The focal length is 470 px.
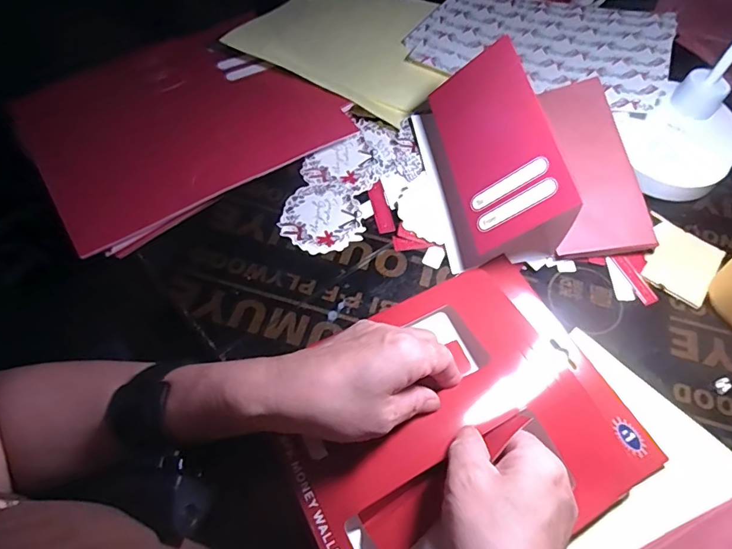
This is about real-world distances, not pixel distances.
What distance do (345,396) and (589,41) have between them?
52.5cm

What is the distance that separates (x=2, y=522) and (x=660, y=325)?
452mm

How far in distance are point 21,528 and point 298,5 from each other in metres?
0.58

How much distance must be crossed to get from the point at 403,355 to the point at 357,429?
4.9 centimetres

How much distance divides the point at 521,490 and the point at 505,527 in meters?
0.02

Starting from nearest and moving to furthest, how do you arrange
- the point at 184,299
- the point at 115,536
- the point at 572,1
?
the point at 115,536
the point at 184,299
the point at 572,1

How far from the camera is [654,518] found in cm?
31.2

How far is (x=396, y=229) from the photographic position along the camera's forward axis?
0.42 metres

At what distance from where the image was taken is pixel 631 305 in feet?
1.30

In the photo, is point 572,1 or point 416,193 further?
point 572,1

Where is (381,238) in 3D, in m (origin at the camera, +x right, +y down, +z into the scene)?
(0.014, -0.032, 0.421)

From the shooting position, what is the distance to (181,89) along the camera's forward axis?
0.47m

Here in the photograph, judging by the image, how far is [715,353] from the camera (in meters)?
0.38

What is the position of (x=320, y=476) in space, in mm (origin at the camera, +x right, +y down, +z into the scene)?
(-29, 131, 305)

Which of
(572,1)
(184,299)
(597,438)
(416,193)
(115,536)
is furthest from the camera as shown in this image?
(572,1)

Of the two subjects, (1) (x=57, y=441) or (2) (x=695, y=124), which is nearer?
(1) (x=57, y=441)

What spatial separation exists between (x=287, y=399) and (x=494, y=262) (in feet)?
0.74

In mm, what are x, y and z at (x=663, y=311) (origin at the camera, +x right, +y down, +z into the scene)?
(252, 31, 394)

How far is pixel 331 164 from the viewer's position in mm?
457

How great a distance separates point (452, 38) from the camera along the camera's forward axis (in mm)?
565

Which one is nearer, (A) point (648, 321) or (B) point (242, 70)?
(A) point (648, 321)

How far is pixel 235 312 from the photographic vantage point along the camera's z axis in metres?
0.38

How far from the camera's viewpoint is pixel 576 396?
35.0 centimetres
